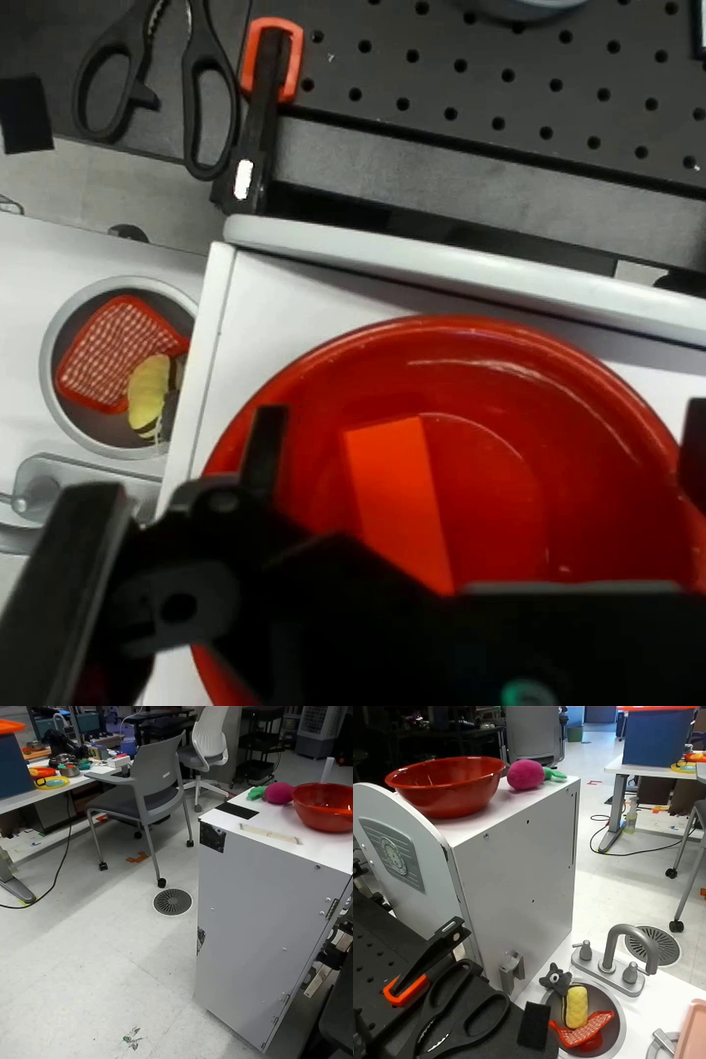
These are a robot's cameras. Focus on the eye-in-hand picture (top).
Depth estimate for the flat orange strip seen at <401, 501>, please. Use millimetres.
Roughly 248mm.
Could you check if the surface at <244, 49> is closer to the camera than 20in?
Yes.
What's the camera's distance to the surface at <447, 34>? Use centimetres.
38.2cm or so.
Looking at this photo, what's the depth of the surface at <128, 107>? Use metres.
The depth is 0.390m.
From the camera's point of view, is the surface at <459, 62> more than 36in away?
No.
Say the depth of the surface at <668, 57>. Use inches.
That's 14.9in.
